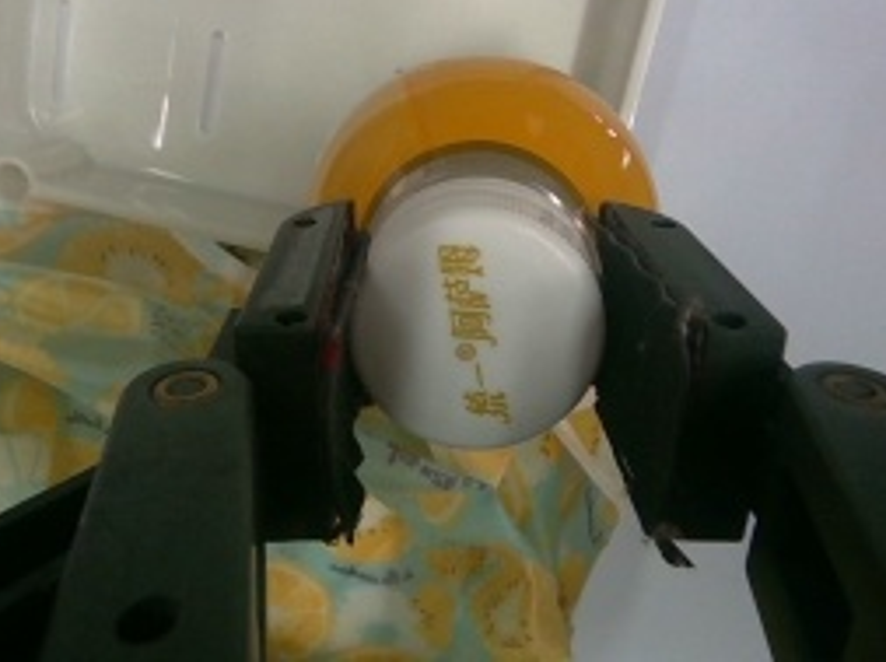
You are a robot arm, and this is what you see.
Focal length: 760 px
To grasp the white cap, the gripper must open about 0.030 m.
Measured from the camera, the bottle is 0.115 m away.
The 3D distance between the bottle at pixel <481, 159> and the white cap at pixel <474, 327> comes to 0.033 m.
